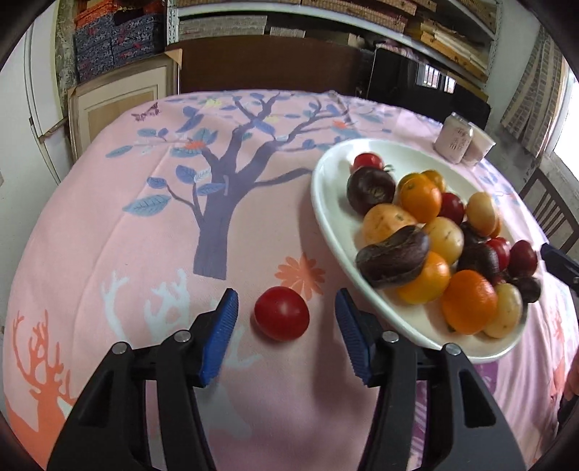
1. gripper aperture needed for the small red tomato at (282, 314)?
31 mm.
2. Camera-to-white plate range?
119 mm.
